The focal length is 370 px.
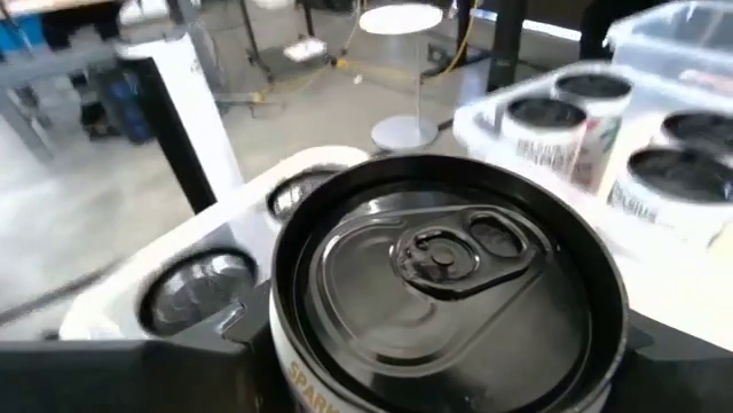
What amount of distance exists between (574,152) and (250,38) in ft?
11.005

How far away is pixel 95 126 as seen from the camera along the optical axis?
2.418 metres

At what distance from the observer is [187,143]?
0.890 meters

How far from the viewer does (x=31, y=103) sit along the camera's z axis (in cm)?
248.4

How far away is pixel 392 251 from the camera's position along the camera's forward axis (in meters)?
0.079

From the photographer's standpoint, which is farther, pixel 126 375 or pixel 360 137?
pixel 360 137

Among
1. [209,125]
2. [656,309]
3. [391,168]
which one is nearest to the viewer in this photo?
[391,168]

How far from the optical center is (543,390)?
0.061m

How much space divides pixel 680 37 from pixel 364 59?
295.1 cm

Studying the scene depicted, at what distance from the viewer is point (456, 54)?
286.7 centimetres

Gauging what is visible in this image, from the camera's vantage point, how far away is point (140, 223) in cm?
175.4

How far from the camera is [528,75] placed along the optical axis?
2753 mm

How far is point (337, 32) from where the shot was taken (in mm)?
3736

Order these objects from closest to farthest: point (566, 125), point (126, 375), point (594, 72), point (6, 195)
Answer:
point (126, 375)
point (566, 125)
point (594, 72)
point (6, 195)

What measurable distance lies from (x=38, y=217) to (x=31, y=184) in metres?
0.389

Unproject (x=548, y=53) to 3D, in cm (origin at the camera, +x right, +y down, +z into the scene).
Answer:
(144.3, -126.8, 297.3)

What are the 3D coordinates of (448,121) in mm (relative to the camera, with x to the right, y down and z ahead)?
(490, -554, 2302)

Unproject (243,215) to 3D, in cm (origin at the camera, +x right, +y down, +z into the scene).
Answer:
(-7.1, 0.3, 20.8)

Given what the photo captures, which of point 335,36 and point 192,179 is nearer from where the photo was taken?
point 192,179

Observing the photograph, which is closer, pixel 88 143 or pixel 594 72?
pixel 594 72

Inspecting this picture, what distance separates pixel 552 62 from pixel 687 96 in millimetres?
2995

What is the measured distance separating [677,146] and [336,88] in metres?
2.744
